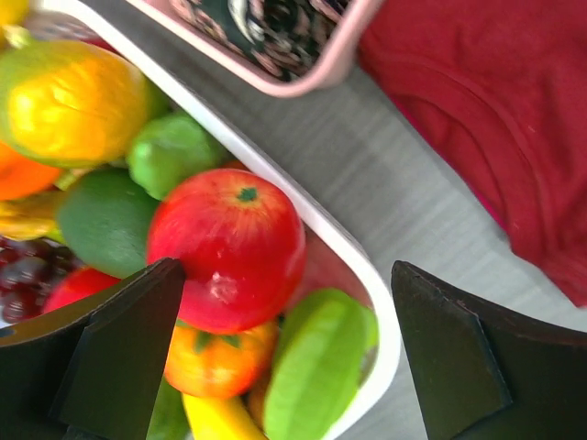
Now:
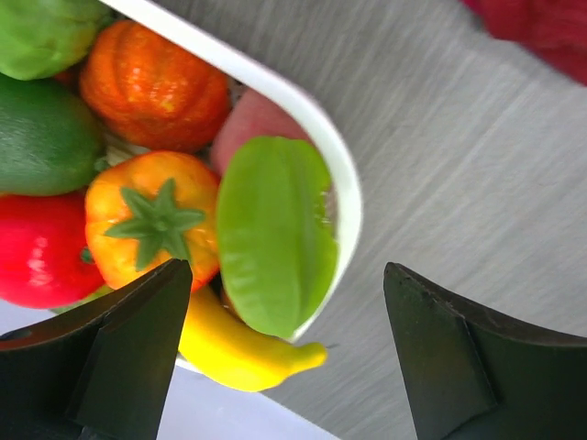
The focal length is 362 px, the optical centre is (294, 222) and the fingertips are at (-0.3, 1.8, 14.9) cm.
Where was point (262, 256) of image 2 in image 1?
[306, 387]
